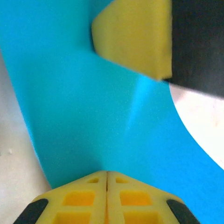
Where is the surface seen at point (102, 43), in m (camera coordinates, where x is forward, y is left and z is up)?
(0.076, 0.004, 0.028)

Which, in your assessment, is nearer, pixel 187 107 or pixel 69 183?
pixel 69 183

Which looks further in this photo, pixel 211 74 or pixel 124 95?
pixel 124 95

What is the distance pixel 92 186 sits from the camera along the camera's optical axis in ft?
0.242

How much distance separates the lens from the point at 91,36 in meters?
0.076

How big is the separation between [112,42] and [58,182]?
0.061 metres

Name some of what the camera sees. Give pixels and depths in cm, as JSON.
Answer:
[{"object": "paper", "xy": [90, 107], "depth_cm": 8.0}]

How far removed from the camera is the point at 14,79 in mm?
60

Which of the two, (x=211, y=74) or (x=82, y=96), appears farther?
(x=82, y=96)

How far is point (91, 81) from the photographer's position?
78 mm

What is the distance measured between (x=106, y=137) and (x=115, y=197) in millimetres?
29

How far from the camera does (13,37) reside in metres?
0.057

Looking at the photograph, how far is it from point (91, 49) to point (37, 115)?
0.035 m

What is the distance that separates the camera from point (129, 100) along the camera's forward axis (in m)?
0.095

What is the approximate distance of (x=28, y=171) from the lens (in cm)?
6.9

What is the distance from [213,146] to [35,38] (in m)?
0.201

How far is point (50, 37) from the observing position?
0.064 meters

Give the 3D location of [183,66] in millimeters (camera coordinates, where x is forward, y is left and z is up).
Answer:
(57, -22, 14)
